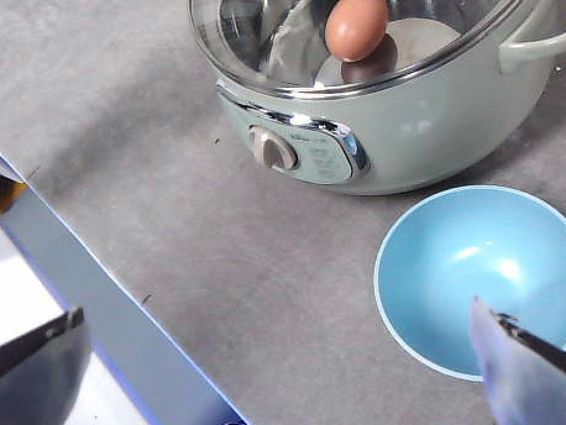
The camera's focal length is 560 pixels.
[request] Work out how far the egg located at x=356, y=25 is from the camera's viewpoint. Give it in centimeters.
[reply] Around 40.6 centimeters.
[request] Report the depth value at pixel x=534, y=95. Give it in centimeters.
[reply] Around 37.3 centimeters.
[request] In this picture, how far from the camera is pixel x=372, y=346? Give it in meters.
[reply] Around 0.381 meters.
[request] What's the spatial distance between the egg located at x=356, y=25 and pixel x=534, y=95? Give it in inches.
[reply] Around 5.2 inches.
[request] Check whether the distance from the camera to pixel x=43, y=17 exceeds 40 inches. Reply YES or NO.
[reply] NO.
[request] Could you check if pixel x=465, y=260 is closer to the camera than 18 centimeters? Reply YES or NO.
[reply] NO.
